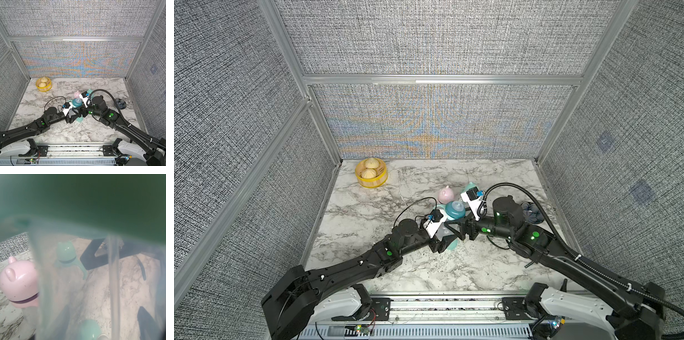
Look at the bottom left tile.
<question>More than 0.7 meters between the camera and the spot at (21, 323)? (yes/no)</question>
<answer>No.</answer>
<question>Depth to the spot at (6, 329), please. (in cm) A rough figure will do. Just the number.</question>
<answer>28</answer>
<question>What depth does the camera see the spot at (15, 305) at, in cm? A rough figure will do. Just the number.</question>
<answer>19</answer>
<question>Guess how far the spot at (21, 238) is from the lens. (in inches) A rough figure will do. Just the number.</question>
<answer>22</answer>
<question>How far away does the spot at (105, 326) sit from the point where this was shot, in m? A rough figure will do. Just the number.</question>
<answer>0.21</answer>
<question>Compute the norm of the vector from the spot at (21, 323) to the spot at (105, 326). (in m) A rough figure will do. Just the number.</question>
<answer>0.23</answer>
